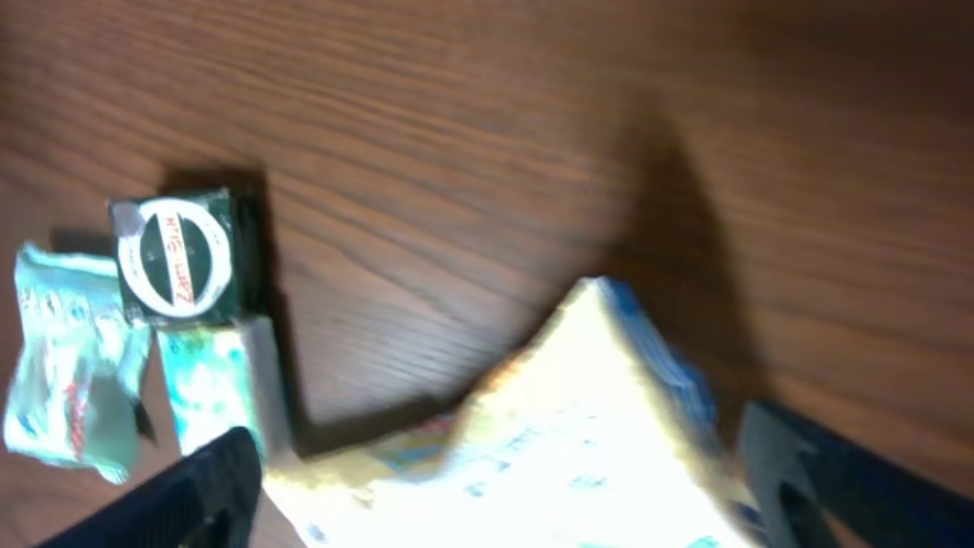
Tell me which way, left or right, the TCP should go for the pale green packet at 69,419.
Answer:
Left.
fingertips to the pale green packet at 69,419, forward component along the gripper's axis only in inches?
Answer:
4.9 inches.
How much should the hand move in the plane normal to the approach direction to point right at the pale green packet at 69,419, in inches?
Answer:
8.5 inches left / 4.1 inches down.
